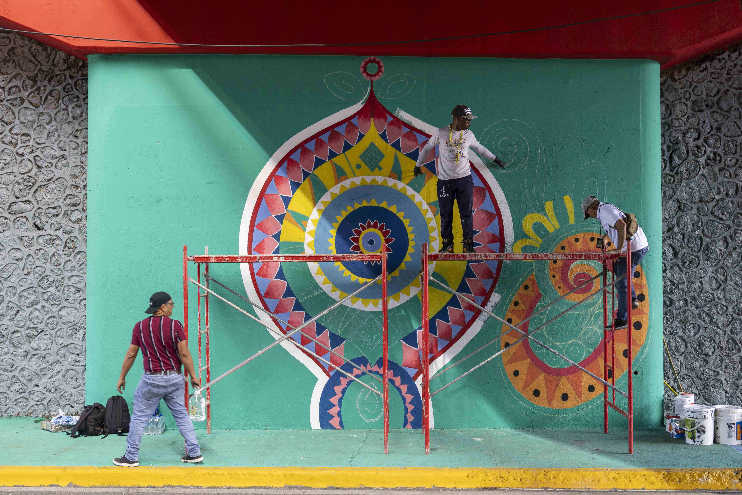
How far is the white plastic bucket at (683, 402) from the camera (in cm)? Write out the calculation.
Opposite edges: (681, 392), (681, 415)
Actual span ≈ 26.6 cm
Apparent span = 415 − 392 = 23 px
Focal length ≈ 570 px
Depth = focal length × actual span / apparent span = 570 × 26.6 / 23 = 659.2 cm
